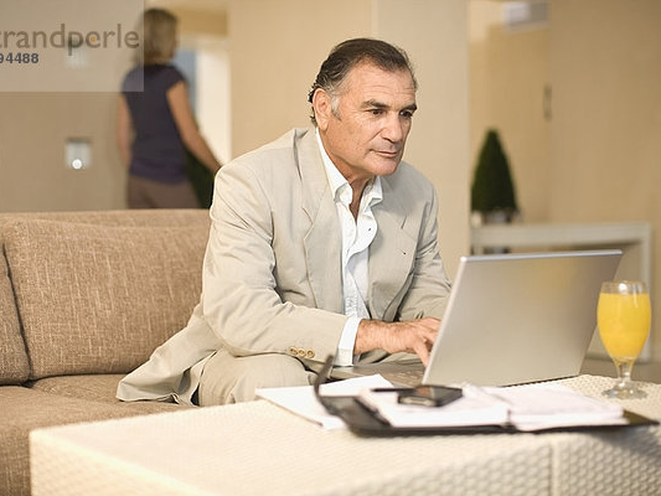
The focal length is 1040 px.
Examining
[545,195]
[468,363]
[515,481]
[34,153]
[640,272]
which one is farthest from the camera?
[545,195]

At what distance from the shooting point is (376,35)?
3928 mm

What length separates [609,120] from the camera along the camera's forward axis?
240 inches

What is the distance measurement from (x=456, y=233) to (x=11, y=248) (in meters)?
2.16

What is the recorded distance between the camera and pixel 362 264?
252 centimetres

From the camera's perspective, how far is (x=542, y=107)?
811 cm

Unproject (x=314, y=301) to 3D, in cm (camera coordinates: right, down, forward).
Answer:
(-4, 13, 243)

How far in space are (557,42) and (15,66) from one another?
355 centimetres

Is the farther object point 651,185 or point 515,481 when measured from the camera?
point 651,185

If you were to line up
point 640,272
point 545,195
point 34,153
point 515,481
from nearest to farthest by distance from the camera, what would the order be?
point 515,481
point 34,153
point 640,272
point 545,195

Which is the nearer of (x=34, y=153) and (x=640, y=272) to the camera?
(x=34, y=153)

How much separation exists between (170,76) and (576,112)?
2746 mm

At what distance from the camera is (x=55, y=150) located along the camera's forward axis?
4268 millimetres

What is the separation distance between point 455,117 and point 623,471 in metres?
2.86

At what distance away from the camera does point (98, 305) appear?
2.67m

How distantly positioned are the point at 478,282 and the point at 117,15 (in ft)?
9.94

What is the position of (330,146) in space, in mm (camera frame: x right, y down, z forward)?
(0, -244, 2512)

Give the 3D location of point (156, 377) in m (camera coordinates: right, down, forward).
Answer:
(-0.40, 0.30, 2.38)

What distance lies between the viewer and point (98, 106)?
4.39 m

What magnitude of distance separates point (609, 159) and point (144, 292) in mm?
4014

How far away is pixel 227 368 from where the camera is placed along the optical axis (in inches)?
87.8

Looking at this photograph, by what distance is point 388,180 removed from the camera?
8.72ft

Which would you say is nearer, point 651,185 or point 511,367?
point 511,367
